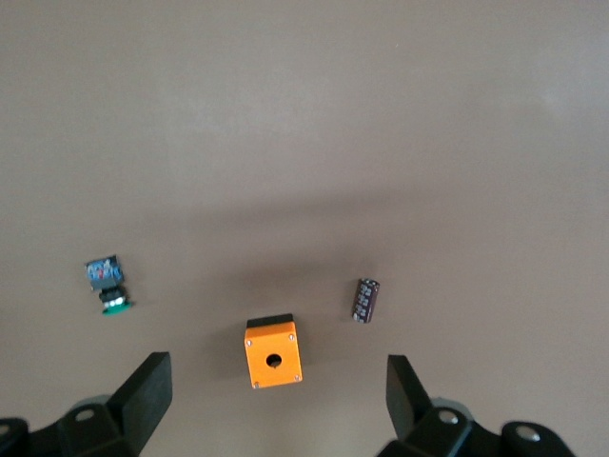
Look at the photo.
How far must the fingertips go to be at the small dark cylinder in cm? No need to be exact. 40
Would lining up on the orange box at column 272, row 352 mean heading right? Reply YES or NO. NO.
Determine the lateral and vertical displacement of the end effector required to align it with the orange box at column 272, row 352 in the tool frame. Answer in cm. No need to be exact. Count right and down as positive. (-3, 15)
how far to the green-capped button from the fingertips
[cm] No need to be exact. 43
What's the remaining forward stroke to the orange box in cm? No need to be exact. 33
